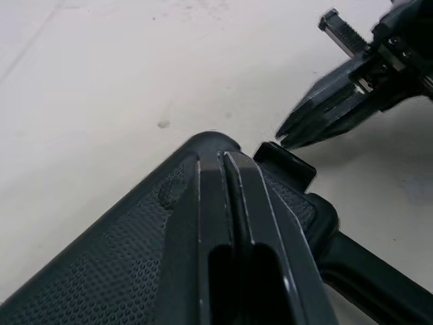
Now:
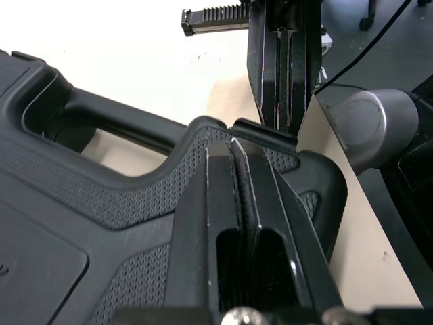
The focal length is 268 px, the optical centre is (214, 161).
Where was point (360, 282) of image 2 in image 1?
out of view
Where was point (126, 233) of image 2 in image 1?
moved
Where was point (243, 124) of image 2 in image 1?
moved
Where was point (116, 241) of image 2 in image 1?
moved
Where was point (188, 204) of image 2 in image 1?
on the gripper
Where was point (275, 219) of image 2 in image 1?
on the gripper
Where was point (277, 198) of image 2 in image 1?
on the gripper
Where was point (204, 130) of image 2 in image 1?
moved
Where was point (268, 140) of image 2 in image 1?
on the gripper
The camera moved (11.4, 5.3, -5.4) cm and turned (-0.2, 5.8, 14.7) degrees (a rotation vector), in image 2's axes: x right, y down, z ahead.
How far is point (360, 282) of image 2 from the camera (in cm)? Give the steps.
Same point in image 1: out of view, so can't triangulate
Depth by eye ≈ 13.0 cm
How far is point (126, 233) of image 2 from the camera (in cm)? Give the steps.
Same point in image 1: it moved, so can't triangulate
Depth by eye ≈ 9.1 cm
